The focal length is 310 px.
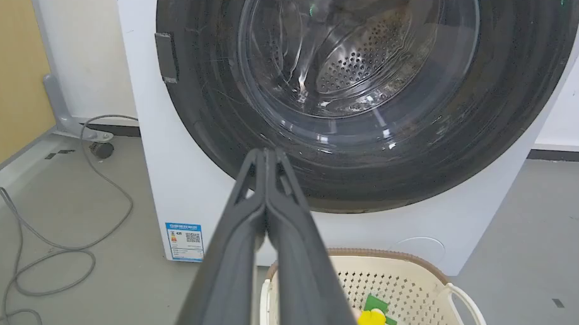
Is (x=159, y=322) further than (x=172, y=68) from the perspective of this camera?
Yes

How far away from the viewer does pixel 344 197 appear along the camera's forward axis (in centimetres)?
48.8

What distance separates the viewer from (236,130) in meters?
0.440

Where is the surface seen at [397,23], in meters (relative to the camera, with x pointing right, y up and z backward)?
(0.150, 0.193, -0.423)

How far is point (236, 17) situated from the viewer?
0.382m

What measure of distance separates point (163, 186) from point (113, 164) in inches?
21.66

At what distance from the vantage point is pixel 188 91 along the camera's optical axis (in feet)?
1.299

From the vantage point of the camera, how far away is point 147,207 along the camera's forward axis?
2.645 feet

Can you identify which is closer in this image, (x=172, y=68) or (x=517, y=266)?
(x=172, y=68)

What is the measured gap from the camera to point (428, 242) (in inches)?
23.80

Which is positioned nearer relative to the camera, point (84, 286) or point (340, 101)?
point (340, 101)

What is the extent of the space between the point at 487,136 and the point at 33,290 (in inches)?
33.75

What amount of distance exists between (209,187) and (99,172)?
1.932ft

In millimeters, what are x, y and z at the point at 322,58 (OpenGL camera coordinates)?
(49, 155, -459)

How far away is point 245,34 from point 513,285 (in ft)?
2.472

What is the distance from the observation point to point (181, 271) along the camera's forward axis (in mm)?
662

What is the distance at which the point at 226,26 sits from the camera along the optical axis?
15.03 inches

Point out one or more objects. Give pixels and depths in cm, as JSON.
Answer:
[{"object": "blue label", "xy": [185, 241], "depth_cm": 60.9}, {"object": "perforated drum", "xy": [357, 62], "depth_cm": 46.2}]
